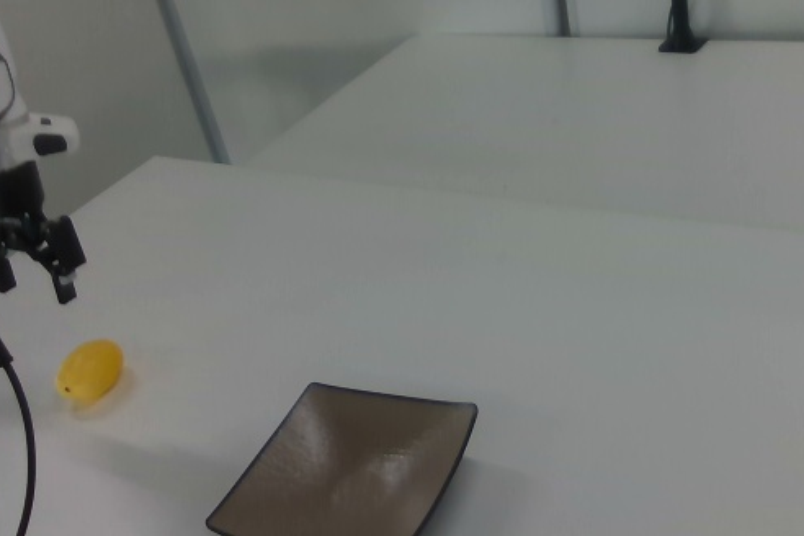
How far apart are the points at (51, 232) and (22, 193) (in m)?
0.05
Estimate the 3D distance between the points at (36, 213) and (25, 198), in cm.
2.2
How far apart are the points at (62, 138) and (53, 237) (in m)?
0.11
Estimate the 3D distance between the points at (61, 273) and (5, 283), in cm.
10.4
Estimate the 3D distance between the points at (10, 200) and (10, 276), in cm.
14.4
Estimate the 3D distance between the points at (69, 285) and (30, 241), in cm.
6.5
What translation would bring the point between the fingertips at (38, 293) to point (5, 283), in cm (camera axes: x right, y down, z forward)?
-4.3, -1.1, 1.0
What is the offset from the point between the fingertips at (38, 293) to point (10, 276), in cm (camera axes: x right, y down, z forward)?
-3.9, -1.9, 1.5
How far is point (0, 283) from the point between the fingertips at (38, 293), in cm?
4.7
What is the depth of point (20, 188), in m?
1.07
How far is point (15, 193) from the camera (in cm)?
106.6
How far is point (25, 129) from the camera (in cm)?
104.4
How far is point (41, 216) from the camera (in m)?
1.10
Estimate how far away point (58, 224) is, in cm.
108.2
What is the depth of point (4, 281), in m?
1.16
